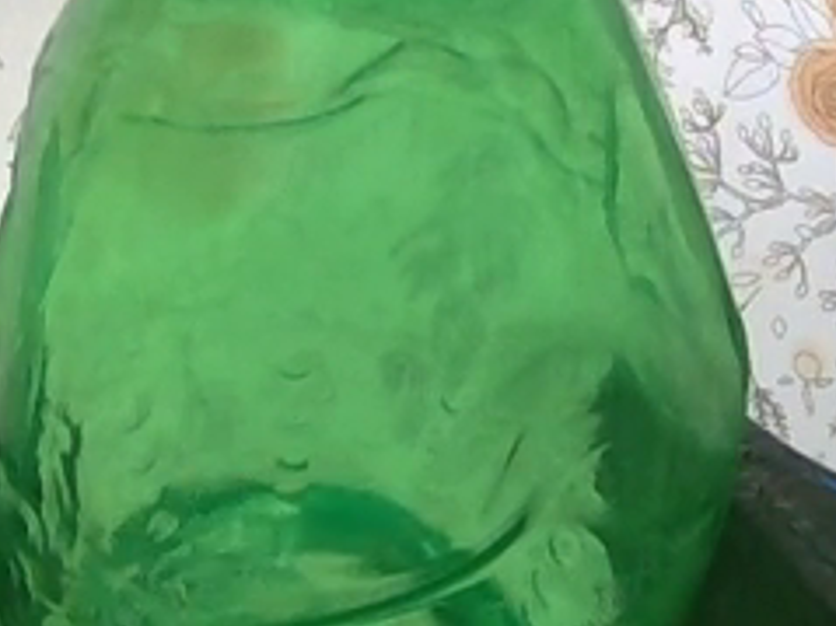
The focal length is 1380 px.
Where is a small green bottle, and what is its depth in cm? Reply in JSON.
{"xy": [351, 438], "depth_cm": 8.0}
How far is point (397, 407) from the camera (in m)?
0.08
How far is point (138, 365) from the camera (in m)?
0.08
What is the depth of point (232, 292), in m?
0.08
